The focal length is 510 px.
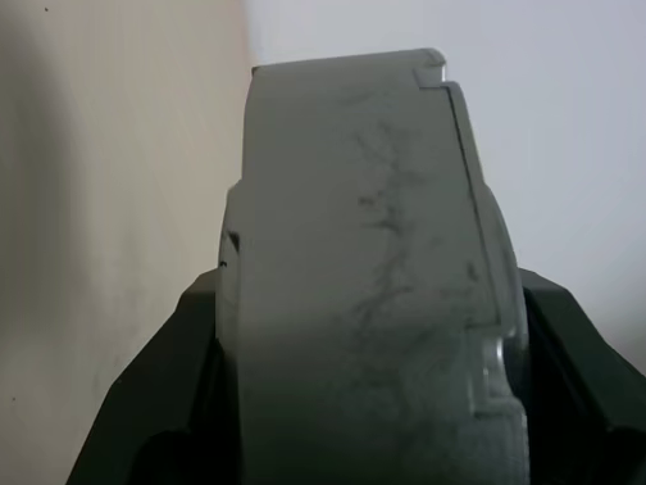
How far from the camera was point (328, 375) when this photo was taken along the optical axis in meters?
0.058

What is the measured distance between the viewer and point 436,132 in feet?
0.237

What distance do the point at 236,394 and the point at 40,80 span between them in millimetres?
127

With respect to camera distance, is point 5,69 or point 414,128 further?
point 5,69

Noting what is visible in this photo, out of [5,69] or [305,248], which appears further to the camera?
[5,69]

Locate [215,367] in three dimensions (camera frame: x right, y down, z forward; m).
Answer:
(-0.014, 0.016, 0.065)

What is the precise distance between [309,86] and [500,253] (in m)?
0.041

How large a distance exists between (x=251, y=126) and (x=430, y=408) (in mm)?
48

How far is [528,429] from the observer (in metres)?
0.069

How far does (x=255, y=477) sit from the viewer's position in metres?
0.060

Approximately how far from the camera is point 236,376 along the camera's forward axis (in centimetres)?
6.4

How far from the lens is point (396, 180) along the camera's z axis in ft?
0.224

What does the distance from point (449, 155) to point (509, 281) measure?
19mm

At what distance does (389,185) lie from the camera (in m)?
0.068

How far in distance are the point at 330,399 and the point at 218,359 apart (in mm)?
17

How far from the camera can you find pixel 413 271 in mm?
61

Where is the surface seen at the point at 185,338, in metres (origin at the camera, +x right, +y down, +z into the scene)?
(-0.019, 0.013, 0.068)

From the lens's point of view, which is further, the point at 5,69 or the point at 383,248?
the point at 5,69

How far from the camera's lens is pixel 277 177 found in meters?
0.071

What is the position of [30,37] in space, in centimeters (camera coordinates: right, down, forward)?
(-8.4, -5.9, 14.1)

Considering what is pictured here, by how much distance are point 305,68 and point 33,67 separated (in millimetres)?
100
